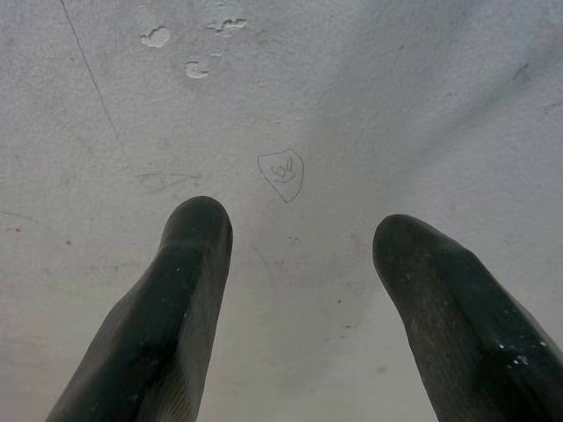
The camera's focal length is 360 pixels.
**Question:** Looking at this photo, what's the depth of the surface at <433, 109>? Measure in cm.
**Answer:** approx. 21.2 centimetres

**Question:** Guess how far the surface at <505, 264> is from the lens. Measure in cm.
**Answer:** approx. 28.7 centimetres

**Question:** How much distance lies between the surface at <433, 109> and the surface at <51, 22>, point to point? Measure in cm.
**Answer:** approx. 22.1 centimetres

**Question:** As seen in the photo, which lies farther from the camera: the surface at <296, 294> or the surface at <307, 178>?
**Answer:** the surface at <296, 294>

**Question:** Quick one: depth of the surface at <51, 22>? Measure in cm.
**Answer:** approx. 19.4 centimetres

